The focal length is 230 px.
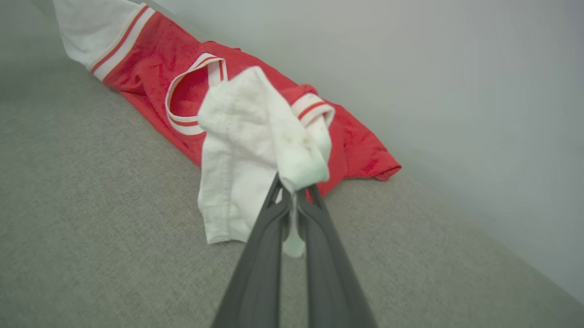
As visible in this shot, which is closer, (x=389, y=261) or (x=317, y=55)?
(x=389, y=261)

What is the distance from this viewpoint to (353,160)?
0.256 meters

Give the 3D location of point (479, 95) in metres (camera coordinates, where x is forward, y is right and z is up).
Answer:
(0.312, 0.273, 0.096)

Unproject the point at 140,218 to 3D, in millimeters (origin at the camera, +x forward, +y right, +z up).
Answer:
(177, -122, -46)

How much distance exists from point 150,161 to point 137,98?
90 millimetres

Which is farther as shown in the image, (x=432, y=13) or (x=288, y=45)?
(x=288, y=45)

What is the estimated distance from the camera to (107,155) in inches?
7.99

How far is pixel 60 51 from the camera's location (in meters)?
0.277

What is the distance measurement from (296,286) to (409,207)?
0.511ft

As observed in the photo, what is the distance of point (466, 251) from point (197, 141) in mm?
297

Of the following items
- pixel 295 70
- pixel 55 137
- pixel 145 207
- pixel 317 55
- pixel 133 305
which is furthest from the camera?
pixel 295 70

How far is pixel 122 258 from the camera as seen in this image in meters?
0.159

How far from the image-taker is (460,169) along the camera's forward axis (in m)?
0.388

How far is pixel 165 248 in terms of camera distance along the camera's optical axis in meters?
0.168

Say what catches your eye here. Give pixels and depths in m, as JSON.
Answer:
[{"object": "garment", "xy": [154, 58], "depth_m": 0.247}]

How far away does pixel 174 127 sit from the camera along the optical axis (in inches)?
8.34

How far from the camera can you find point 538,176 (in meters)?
0.315

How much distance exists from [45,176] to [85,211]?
0.182ft
